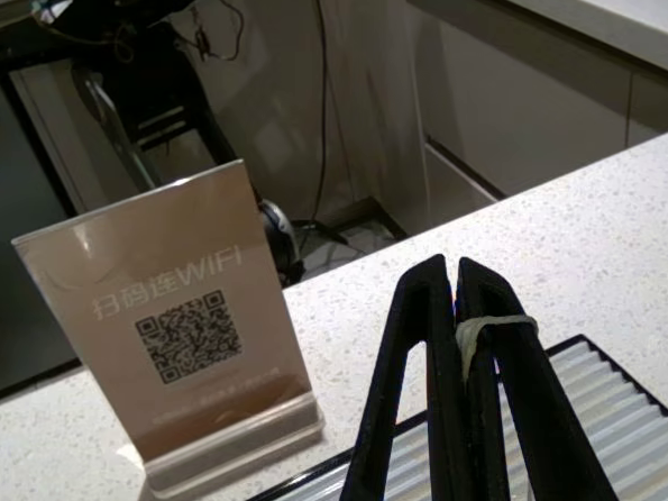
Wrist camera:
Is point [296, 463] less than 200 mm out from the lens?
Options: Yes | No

No

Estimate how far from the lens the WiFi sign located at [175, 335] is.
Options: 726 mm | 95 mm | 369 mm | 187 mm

369 mm

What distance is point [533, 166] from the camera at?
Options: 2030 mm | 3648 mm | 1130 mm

1130 mm

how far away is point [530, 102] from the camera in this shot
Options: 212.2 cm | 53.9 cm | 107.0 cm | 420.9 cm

107.0 cm

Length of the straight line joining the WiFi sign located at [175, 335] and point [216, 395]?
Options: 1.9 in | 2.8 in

1.9 in

